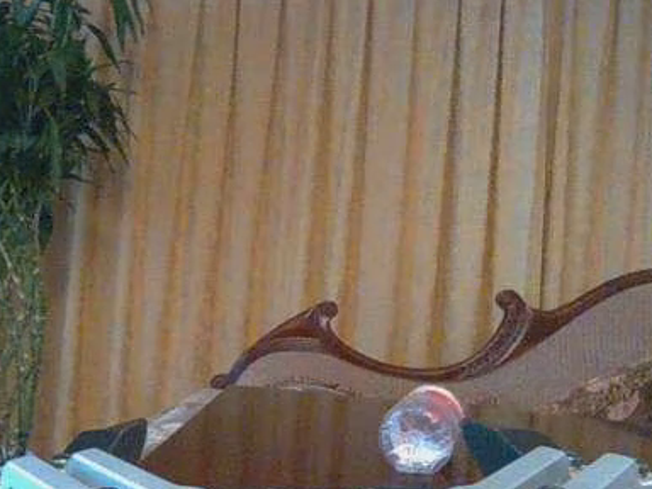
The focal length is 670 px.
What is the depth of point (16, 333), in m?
2.141
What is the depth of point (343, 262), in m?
2.642
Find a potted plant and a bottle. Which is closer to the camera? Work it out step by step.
Potted plant: at (4, 85), depth ≈ 196.2 cm
Bottle: at (418, 430), depth ≈ 56.5 cm
Depths: 56.5 < 196.2
Closer to the camera: bottle
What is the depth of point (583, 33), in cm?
258.2
